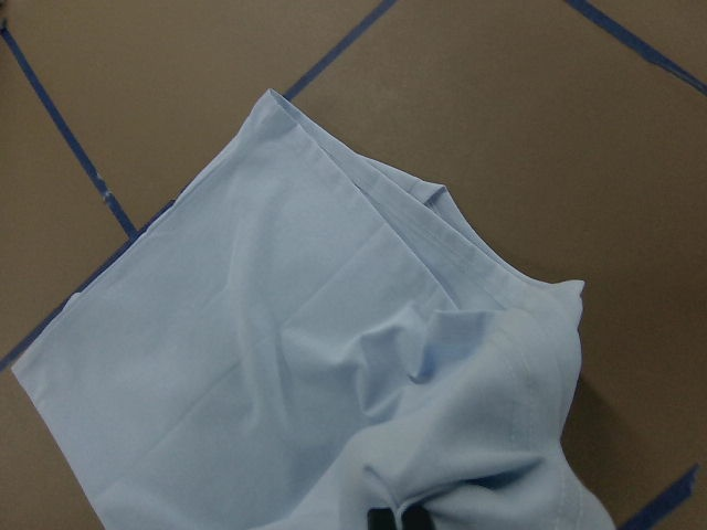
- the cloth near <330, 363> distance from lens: 0.373 m
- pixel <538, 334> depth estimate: 0.238 m
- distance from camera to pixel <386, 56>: 0.426 m
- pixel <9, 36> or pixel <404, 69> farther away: Pixel <9, 36>
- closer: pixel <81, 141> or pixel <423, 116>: Pixel <423, 116>
